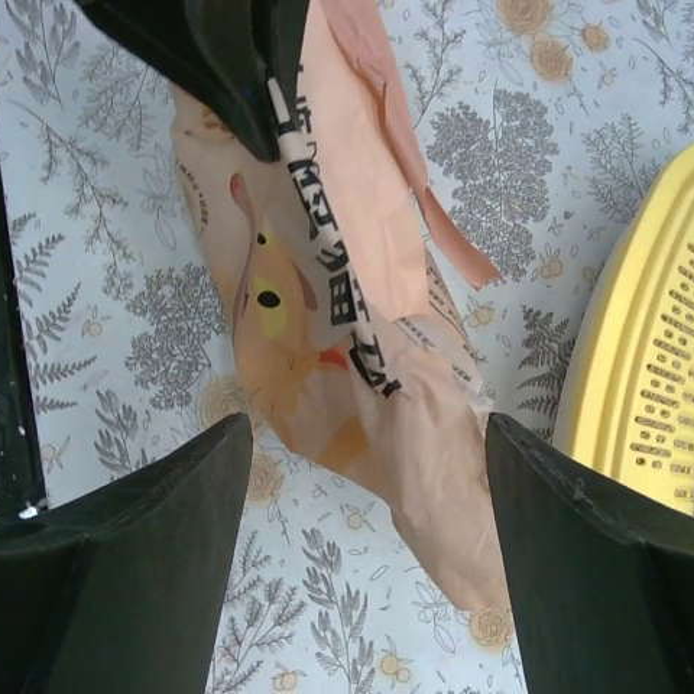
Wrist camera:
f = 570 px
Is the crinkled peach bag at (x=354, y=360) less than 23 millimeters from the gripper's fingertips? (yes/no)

no

